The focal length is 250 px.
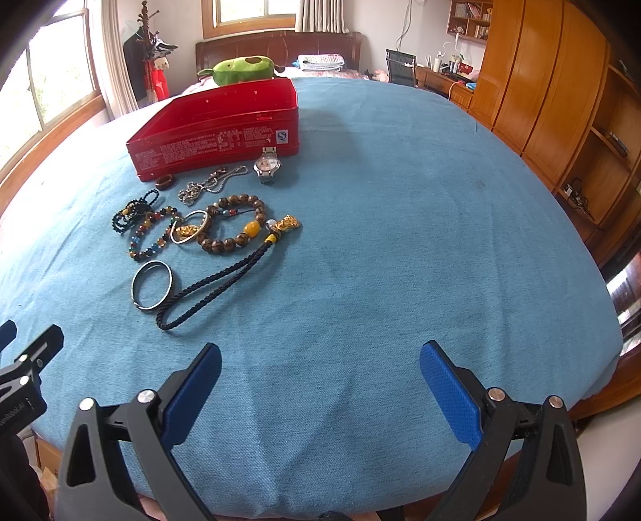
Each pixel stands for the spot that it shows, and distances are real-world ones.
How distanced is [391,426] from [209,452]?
0.126 m

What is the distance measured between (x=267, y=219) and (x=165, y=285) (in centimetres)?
11.8

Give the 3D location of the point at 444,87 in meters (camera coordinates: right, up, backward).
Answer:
(1.250, 1.869, -1.698)

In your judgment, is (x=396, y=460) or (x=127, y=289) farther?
(x=127, y=289)

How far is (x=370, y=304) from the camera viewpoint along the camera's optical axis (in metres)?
0.194

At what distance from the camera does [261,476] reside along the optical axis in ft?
0.385

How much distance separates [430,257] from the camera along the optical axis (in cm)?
22.3

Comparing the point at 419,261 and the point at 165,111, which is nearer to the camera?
the point at 419,261

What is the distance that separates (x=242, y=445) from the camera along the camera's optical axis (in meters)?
0.129

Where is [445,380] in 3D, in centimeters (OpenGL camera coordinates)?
(5.0, -4.2, -8.2)

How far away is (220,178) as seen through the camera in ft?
0.898

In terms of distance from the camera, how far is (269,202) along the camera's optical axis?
251 mm

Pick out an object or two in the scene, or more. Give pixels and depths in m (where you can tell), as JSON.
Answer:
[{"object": "brown ring", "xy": [165, 182]}, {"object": "open red tin box", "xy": [216, 140], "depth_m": 0.265}, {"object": "gold charm", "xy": [224, 289], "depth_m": 0.187}, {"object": "brown bead bracelet", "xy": [234, 225]}, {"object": "green plush toy", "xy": [244, 68], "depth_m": 0.491}, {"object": "blue tablecloth", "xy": [421, 221], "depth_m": 0.250}]

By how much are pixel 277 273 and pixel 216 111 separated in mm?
434

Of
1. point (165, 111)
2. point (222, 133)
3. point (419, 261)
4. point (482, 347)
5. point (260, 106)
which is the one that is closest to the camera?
point (482, 347)

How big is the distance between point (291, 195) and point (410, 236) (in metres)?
0.134

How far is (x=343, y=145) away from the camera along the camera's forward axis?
33.1 centimetres

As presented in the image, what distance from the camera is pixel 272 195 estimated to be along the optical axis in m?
0.258
